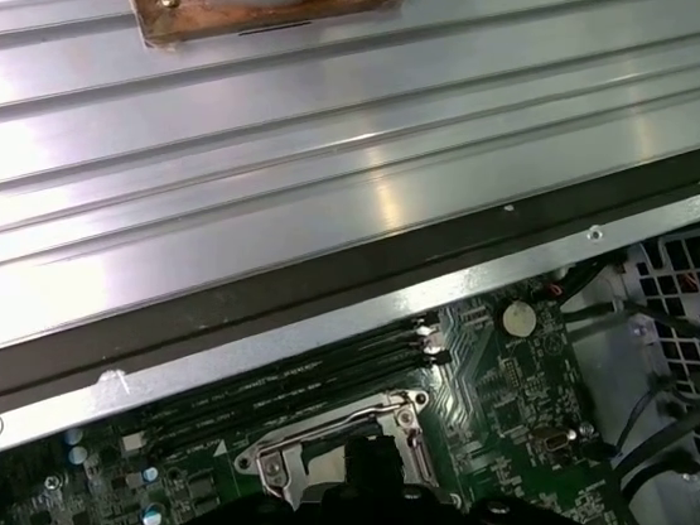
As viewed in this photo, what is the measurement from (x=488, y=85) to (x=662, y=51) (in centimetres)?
14.5

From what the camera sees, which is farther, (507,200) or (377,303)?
(507,200)

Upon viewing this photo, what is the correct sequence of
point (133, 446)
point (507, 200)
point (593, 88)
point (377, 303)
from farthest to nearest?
point (593, 88)
point (507, 200)
point (133, 446)
point (377, 303)

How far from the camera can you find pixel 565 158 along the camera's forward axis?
1.089 ft

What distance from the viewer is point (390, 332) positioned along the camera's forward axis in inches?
10.37

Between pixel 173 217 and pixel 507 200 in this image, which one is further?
pixel 507 200

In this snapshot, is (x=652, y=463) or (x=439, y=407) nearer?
(x=439, y=407)

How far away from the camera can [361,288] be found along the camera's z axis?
11.1cm

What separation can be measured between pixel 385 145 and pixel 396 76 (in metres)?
0.047

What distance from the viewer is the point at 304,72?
0.986 ft

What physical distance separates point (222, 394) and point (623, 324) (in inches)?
9.71

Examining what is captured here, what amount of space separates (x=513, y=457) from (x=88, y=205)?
10.56 inches

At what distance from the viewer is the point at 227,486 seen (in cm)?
23.9

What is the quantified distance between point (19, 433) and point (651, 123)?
1.308ft

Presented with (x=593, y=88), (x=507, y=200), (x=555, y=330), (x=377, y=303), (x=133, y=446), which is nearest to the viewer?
(x=377, y=303)

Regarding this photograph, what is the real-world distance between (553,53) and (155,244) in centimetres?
28.7

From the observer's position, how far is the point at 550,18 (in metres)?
0.344

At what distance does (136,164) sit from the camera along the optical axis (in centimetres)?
27.4

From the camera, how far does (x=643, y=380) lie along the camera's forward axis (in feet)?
1.029

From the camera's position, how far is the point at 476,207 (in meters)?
0.313

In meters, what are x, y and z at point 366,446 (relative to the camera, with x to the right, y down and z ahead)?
(0.005, 0.051, 0.140)

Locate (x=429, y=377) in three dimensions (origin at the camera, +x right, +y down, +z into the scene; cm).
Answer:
(4.2, 6.2, 26.8)

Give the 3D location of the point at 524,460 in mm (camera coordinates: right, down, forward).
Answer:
(95, 108, 274)
